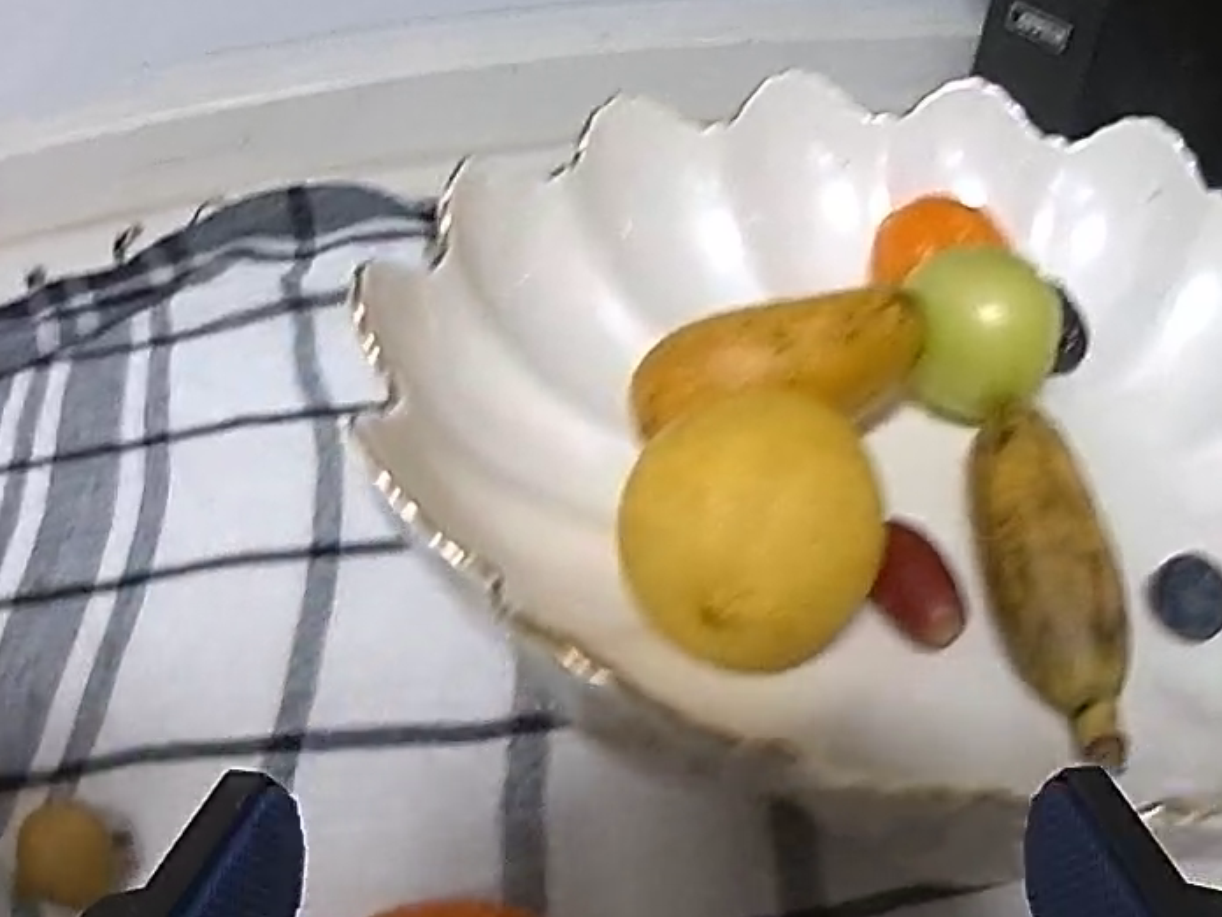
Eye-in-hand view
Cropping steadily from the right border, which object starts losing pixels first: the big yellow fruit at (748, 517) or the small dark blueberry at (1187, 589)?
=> the small dark blueberry
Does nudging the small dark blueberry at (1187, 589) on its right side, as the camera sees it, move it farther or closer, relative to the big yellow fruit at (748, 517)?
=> closer
